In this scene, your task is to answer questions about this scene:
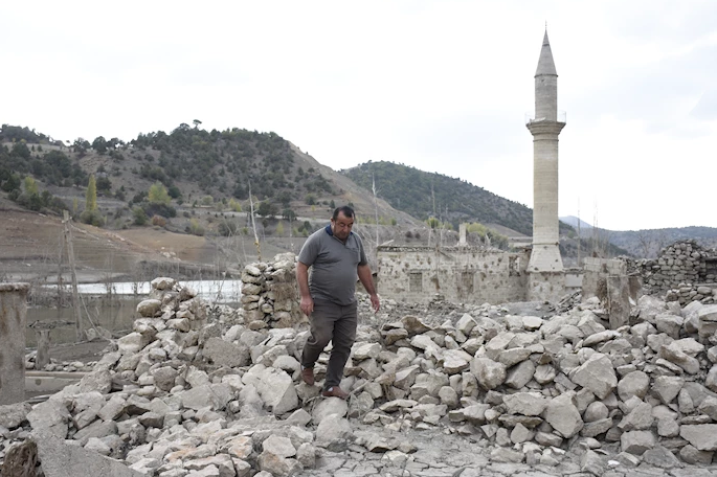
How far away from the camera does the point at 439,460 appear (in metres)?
4.62

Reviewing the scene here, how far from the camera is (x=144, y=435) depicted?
522 cm

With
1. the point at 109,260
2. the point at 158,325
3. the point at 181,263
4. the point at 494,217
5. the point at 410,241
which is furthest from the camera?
the point at 494,217

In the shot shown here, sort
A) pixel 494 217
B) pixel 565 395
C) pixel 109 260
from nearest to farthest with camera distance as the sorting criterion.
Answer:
pixel 565 395 < pixel 109 260 < pixel 494 217

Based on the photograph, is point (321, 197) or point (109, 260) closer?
point (109, 260)

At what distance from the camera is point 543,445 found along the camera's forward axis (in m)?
4.76

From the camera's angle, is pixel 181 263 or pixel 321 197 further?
pixel 321 197

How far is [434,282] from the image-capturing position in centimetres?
2754

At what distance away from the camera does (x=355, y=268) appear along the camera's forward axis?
5.58 m

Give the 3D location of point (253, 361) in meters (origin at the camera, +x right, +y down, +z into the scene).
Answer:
(-1.04, 1.22, 6.53)

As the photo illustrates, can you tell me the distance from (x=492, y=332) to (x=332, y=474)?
2279 mm

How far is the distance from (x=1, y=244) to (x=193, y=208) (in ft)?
74.4

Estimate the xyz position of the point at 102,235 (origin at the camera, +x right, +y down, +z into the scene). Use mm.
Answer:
(-14773, -149, 37872)

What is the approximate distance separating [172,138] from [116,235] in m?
36.5

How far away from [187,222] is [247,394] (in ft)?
153

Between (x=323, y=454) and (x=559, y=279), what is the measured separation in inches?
1055

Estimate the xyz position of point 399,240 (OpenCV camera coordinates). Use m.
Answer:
(2.82, 0.11, 45.80)

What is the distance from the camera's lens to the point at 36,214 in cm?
3712

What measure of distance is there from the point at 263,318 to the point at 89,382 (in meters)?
2.99

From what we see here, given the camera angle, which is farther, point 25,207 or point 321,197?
point 321,197

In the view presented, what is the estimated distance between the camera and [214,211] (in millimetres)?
54940

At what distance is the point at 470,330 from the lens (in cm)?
641

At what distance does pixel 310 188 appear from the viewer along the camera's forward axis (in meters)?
67.0
